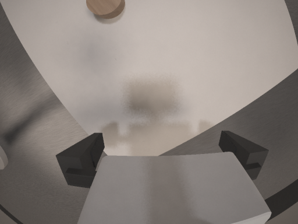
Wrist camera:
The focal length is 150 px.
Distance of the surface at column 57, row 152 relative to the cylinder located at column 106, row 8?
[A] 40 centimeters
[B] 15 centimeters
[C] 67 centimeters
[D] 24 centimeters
[D]
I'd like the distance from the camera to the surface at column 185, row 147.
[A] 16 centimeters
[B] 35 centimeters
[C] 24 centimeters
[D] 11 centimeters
[C]
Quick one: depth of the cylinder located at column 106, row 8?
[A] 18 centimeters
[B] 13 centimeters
[B]
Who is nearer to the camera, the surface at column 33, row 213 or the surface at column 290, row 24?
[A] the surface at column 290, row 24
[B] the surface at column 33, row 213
[A]
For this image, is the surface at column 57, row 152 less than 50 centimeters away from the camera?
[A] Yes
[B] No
[A]
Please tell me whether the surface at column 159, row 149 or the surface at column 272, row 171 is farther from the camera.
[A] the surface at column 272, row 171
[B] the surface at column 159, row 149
[A]
